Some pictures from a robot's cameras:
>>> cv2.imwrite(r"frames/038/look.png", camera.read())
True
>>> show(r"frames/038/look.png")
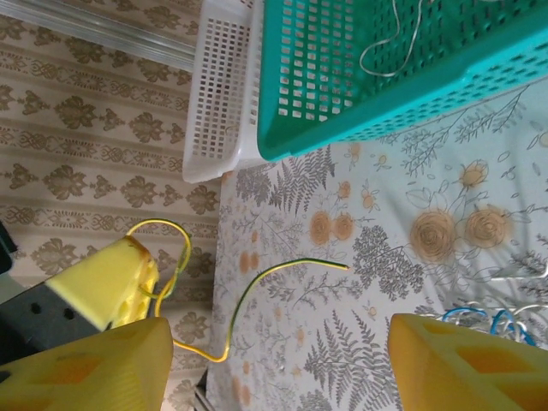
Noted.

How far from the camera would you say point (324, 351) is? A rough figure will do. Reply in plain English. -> The camera is 36 cm from point (324, 351).
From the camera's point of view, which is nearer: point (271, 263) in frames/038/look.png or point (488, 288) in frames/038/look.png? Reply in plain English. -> I'd say point (488, 288) in frames/038/look.png.
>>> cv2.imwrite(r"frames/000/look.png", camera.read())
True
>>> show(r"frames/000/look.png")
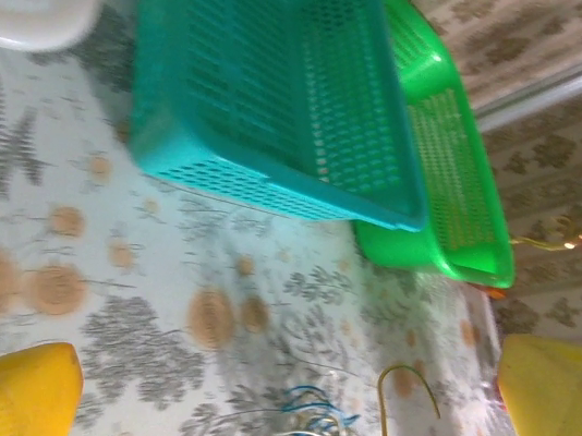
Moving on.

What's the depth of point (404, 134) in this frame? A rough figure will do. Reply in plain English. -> 39 cm or so.
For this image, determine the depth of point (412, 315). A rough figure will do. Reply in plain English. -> Around 52 cm.
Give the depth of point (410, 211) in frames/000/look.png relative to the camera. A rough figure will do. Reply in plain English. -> It's about 36 cm away.
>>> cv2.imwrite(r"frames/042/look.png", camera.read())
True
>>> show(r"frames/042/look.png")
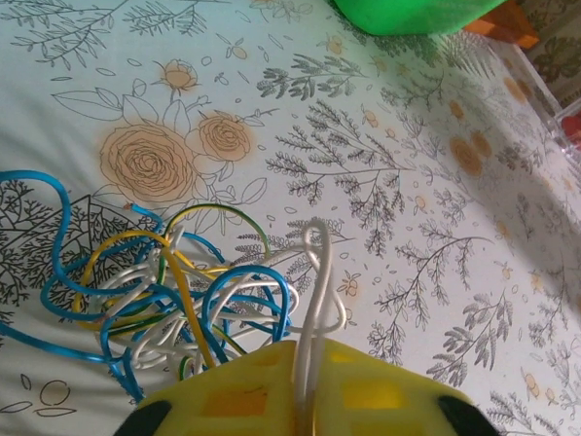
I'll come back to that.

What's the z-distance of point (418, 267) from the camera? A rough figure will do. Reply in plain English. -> I'd say 22 cm.
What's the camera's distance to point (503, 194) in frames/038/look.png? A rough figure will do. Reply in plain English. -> Its depth is about 22 cm.
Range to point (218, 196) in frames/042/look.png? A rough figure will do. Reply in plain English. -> Roughly 17 cm.
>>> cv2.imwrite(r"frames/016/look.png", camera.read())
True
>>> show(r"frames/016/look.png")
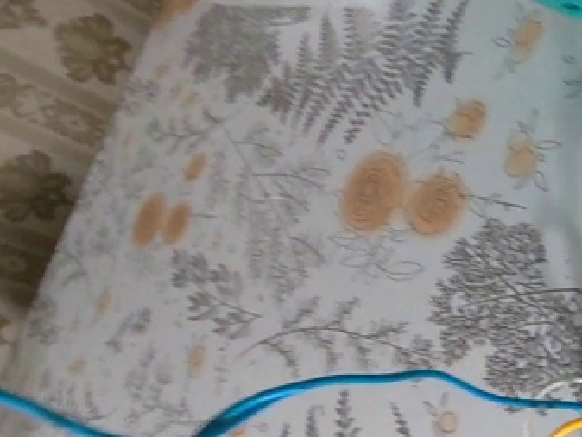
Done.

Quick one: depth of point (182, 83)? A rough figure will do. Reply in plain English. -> Its depth is about 52 cm.
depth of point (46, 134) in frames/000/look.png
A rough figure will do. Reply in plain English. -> I'd say 25 cm.
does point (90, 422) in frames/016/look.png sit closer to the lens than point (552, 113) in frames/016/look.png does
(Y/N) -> N.
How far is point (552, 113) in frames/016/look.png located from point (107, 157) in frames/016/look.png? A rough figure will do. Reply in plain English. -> Approximately 42 cm.
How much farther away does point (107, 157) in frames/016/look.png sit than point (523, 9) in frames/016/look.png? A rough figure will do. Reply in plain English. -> by 30 cm
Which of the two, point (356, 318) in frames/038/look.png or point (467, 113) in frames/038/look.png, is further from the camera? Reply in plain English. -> Point (356, 318) in frames/038/look.png is further.
